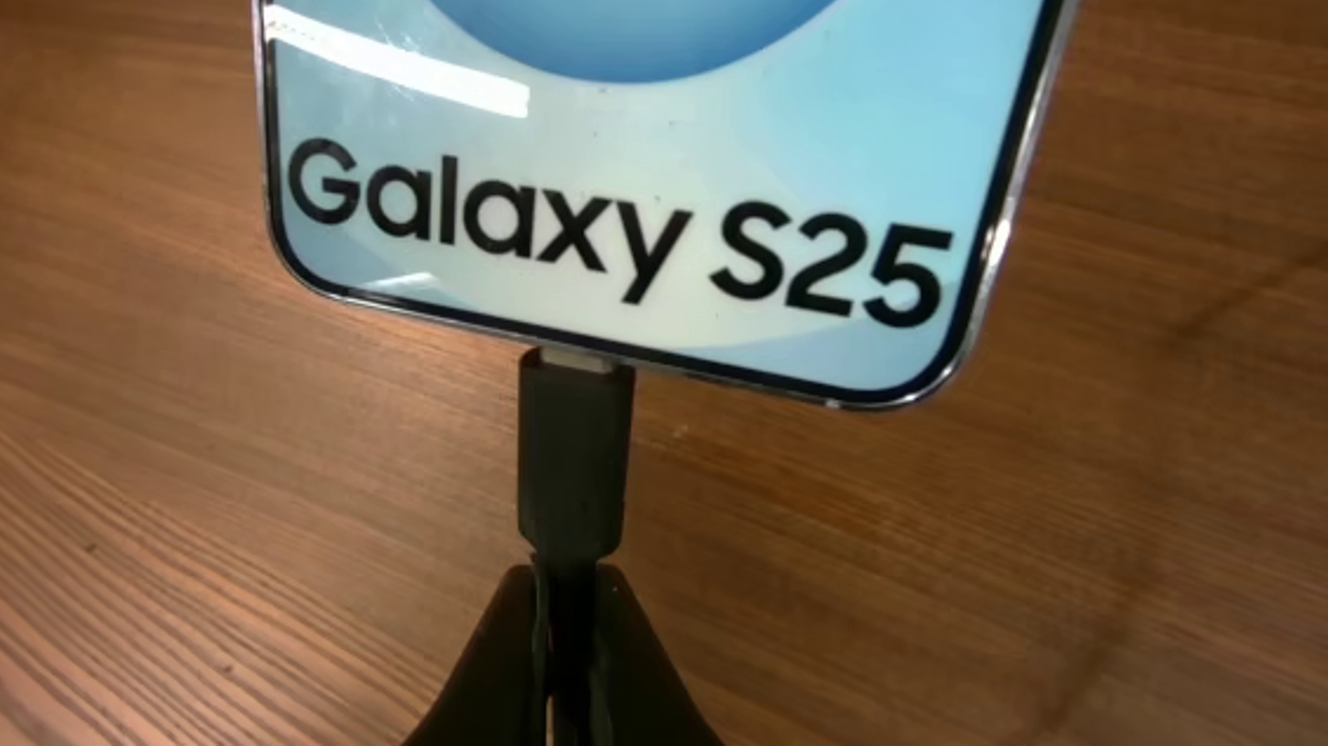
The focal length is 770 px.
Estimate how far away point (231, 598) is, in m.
0.36
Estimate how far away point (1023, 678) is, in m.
0.28
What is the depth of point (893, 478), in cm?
30.4
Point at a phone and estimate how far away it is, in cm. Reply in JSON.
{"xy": [651, 118], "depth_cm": 6.3}
